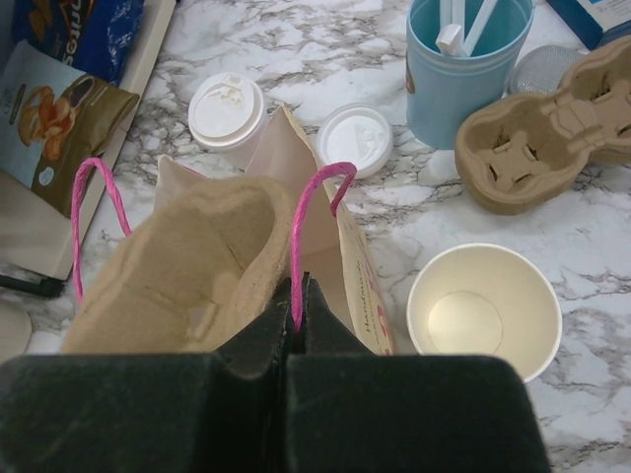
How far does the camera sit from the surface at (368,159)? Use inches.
18.0 in.
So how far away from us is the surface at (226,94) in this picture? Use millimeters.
Close to 419 mm.
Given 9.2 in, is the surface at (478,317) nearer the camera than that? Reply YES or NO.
NO.
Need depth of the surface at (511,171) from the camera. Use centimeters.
About 40.6 cm from the camera.
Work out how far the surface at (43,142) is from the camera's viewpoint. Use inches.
About 21.7 in.
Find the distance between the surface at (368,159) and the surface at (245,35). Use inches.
12.2 in
